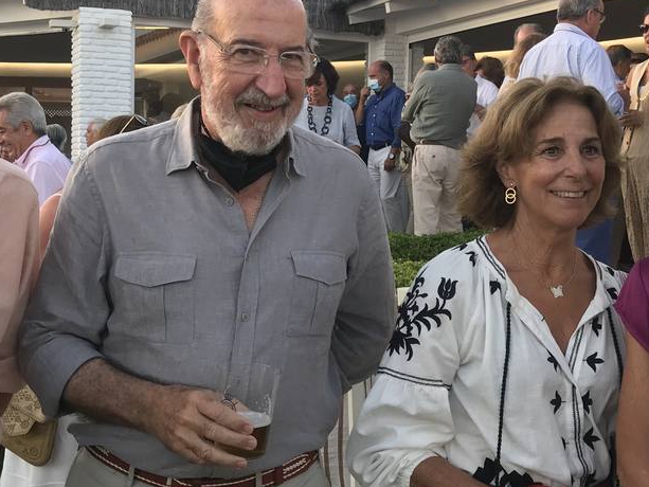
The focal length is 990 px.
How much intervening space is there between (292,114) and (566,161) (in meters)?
0.70

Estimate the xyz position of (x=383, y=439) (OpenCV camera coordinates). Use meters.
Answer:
(0.14, 0.48, 2.43)

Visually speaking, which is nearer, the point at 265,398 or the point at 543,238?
the point at 265,398

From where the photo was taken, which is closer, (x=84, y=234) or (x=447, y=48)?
(x=84, y=234)

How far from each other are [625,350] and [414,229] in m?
8.90

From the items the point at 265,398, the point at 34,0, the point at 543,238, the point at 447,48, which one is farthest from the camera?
the point at 34,0

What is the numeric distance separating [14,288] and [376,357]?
1024 mm

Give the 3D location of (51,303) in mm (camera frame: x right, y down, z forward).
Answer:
(-649, 142, 2356)

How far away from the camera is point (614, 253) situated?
22.6 ft

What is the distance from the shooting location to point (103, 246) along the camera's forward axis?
240 centimetres

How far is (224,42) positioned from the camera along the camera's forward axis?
240 cm

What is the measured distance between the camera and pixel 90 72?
1495 cm

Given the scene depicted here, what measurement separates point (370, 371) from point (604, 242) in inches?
164

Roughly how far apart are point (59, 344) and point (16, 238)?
267mm

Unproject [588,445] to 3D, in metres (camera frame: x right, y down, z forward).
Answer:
(0.63, 0.48, 2.36)

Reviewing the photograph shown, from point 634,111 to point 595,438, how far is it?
373 centimetres

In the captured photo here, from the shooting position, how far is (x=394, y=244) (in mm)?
8532

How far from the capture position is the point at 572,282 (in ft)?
8.33

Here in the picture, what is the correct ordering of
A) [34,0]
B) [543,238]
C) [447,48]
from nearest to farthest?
[543,238]
[447,48]
[34,0]

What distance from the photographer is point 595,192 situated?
2561 millimetres

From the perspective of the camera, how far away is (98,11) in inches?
589

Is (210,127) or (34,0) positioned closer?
(210,127)

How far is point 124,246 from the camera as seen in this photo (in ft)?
7.83
